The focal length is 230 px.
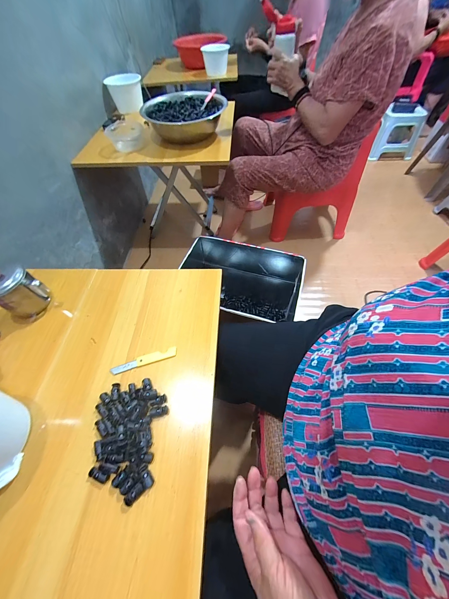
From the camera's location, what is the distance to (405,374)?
0.17 metres

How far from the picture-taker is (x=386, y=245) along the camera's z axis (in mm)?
1239

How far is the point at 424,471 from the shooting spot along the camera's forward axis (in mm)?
157

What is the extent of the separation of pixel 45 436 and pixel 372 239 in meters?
1.53

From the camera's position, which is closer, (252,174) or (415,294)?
(415,294)

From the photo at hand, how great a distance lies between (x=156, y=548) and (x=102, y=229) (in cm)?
118.2

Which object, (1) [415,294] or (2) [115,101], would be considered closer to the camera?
(1) [415,294]

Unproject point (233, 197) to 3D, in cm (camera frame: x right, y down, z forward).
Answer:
(4.0, -42.7, 95.2)

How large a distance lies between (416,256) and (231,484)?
1315 mm

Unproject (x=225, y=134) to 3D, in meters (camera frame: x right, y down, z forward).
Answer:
(0.002, -0.667, 0.923)

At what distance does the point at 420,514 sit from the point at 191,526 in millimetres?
266

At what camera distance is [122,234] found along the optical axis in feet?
4.14

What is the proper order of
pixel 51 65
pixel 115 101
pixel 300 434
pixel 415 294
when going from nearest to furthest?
pixel 415 294, pixel 300 434, pixel 51 65, pixel 115 101

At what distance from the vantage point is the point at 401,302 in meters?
0.21

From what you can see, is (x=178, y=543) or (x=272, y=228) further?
(x=272, y=228)

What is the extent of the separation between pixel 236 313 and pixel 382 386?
439 millimetres

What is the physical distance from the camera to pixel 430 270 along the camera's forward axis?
1.11 metres

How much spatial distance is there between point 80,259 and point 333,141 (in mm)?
1066

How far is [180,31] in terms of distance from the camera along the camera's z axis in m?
1.77

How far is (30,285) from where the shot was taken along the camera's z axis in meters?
0.44

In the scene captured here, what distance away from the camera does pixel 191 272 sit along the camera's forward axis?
1.706ft

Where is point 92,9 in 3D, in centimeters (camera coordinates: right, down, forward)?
(-51.6, -113.1, 89.1)

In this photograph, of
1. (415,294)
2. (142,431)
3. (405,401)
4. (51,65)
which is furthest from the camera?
(51,65)
